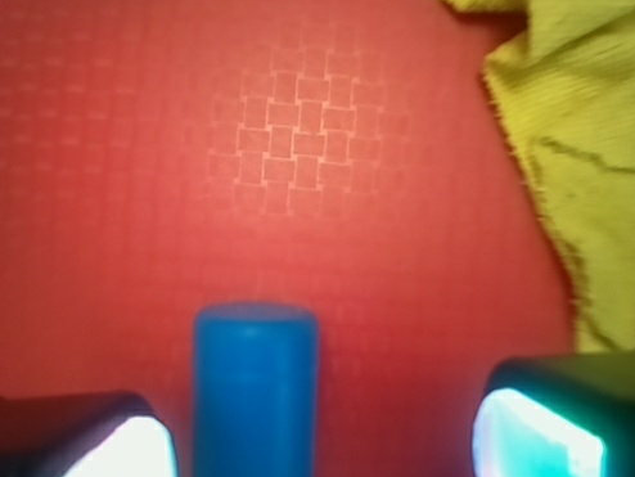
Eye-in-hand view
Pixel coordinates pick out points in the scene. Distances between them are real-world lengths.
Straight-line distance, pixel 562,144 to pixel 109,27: 14 centimetres.
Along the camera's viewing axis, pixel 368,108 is 13 centimetres out.
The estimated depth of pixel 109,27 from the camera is 13 centimetres.
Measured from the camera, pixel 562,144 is 12 centimetres away.
